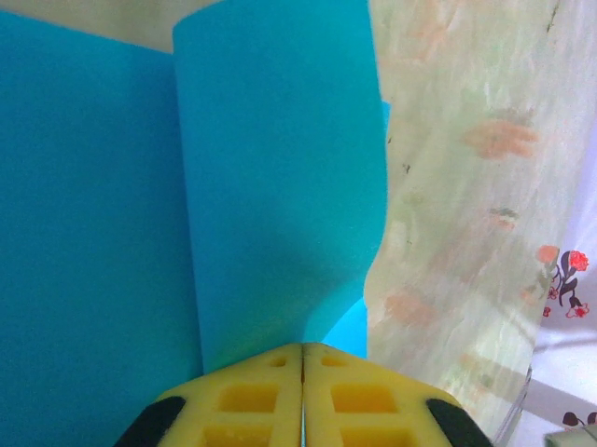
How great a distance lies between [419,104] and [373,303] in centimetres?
6.7

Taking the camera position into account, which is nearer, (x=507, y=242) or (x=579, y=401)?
(x=507, y=242)

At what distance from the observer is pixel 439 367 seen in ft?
0.661

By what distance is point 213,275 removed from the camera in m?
0.068

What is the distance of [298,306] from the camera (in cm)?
8.2

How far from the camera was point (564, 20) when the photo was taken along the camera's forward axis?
0.242 meters

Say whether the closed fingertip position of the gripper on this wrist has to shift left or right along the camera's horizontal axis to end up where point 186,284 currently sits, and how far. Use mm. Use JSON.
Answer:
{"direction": "left", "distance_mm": 22}

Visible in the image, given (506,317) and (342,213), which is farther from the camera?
(506,317)

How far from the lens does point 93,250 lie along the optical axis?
0.054 meters

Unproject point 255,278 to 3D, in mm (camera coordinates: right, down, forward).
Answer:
(-9, 11, 72)

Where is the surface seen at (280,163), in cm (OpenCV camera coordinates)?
(-0.3, -1.1, 6.6)

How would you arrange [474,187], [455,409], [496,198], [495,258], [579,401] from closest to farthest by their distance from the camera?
1. [455,409]
2. [474,187]
3. [496,198]
4. [495,258]
5. [579,401]

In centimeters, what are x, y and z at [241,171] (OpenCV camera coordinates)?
(-1.0, -0.9, 6.3)

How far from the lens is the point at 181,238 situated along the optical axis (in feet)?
0.212

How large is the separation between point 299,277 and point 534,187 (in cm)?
28.1

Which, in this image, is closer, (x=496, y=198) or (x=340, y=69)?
(x=340, y=69)

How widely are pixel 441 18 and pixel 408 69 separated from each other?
0.085ft

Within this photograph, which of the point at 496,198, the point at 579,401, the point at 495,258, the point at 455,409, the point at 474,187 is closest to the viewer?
the point at 455,409

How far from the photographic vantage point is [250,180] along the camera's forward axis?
0.065 meters

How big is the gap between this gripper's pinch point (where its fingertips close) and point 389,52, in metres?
0.080

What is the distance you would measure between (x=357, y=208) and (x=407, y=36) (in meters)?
0.060

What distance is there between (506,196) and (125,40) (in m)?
0.235

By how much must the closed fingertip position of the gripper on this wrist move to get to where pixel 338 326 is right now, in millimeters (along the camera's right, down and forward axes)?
(10, -1, 8)

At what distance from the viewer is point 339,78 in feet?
0.216

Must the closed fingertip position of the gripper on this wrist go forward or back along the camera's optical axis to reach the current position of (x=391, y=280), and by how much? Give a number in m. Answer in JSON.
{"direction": "forward", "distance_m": 0.036}

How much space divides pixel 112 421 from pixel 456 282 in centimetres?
17.1

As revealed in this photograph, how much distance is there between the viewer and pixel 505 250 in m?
0.259
